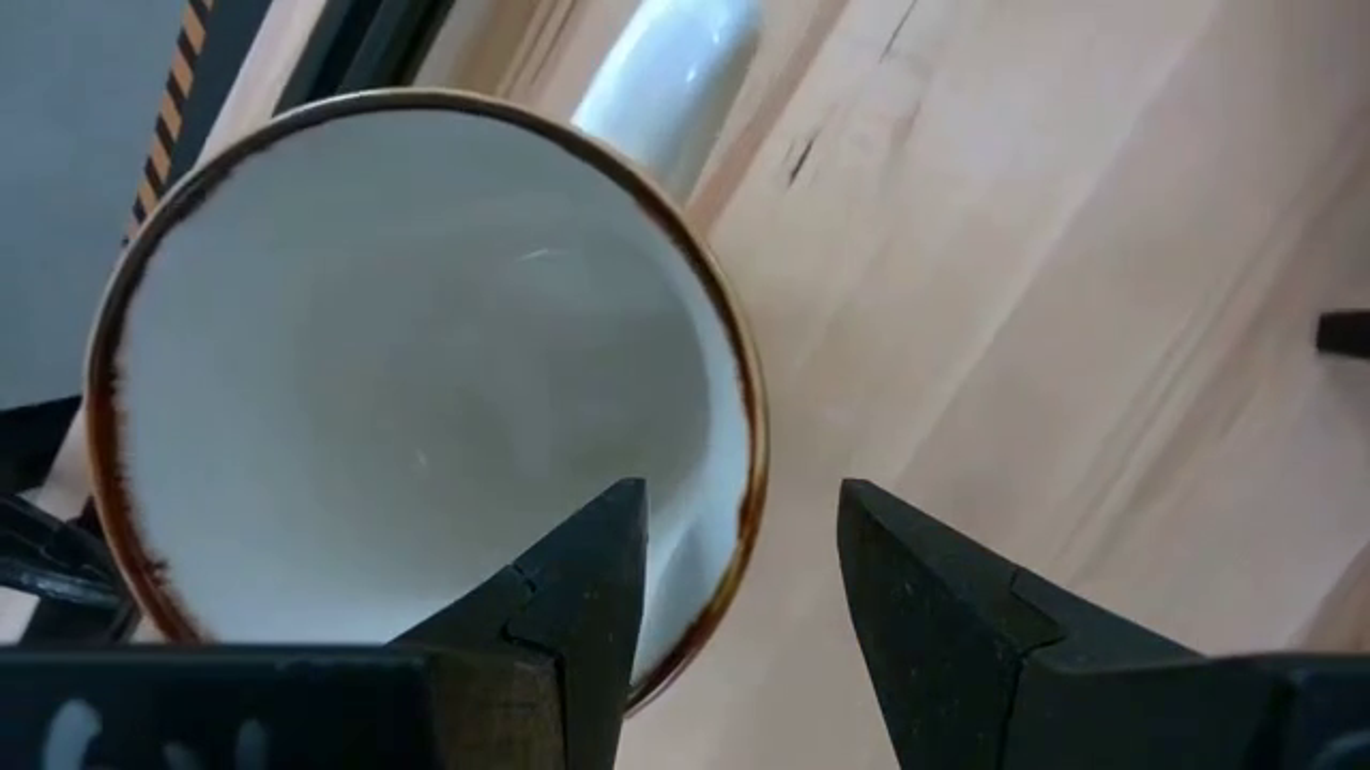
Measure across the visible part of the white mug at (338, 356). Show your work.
Actual size ≈ 8.9 cm
Edges: (87, 360), (751, 350)
Apparent size = √((751 − 87)² + (360 − 350)²) = 664 px
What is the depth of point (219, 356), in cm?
10.2
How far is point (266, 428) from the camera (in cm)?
10.9
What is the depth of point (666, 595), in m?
0.099
